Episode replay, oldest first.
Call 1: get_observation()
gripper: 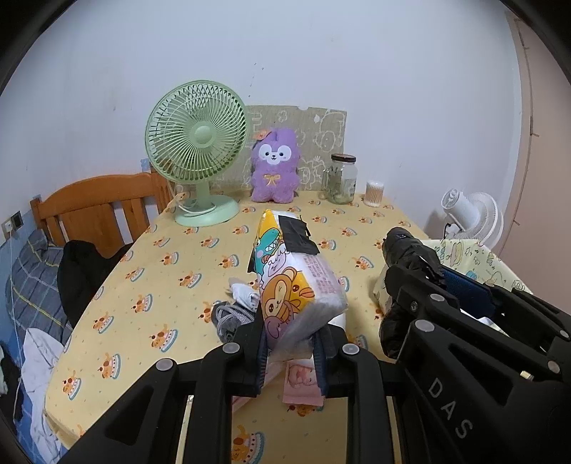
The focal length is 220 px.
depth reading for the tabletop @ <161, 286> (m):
0.305
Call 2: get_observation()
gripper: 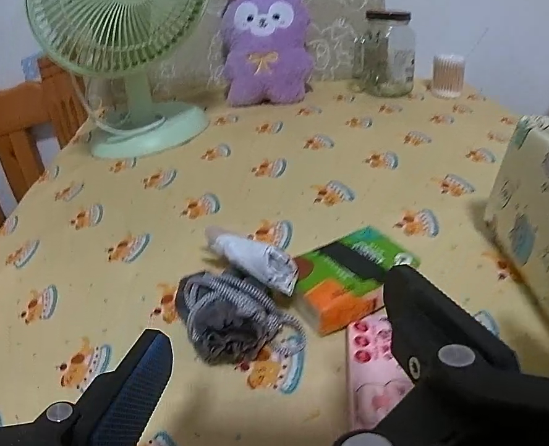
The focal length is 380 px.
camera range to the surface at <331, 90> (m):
0.600
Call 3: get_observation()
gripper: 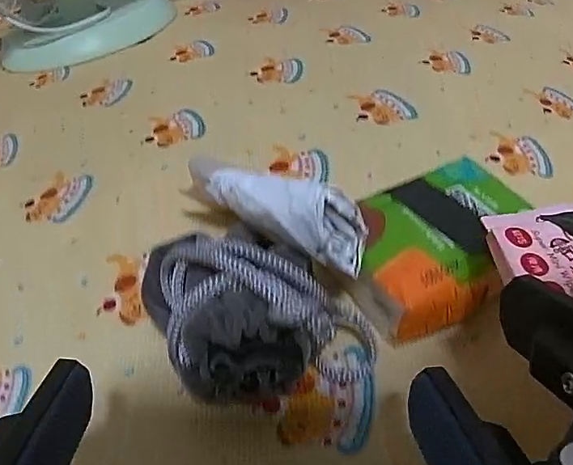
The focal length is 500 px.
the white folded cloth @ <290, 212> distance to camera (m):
0.138
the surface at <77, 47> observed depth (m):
0.365
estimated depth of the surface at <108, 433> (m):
0.140
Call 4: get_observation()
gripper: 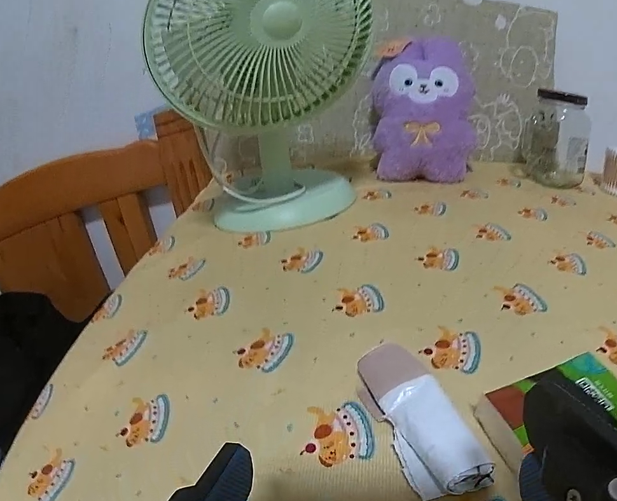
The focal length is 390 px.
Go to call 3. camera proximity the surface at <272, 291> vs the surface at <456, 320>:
surface at <272, 291>
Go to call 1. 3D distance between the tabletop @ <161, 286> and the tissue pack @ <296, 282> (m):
0.305
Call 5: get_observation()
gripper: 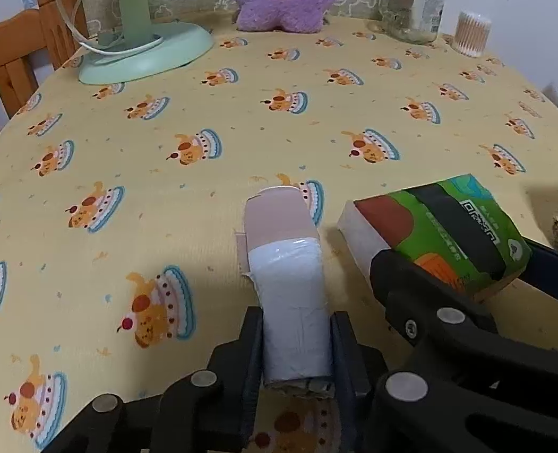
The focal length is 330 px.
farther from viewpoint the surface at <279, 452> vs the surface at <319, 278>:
surface at <319, 278>
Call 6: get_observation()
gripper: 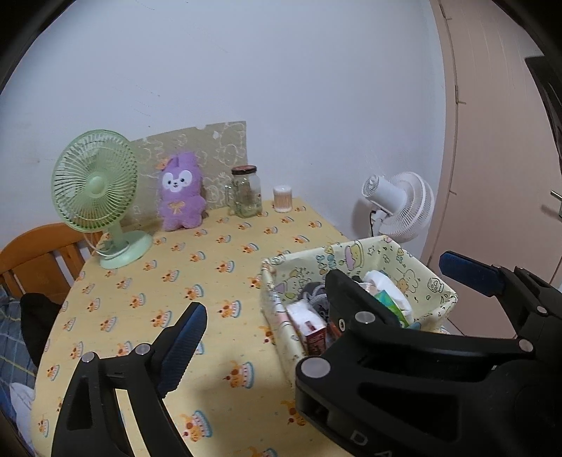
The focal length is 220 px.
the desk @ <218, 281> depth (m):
0.374
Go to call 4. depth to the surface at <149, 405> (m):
0.213
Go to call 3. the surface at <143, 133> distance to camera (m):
0.268
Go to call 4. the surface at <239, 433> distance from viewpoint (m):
0.185
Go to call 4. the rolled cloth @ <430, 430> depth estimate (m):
0.150
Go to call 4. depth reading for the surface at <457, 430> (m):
0.147
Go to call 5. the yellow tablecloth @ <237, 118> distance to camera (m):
0.231
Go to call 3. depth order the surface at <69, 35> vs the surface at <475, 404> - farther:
surface at <69, 35>
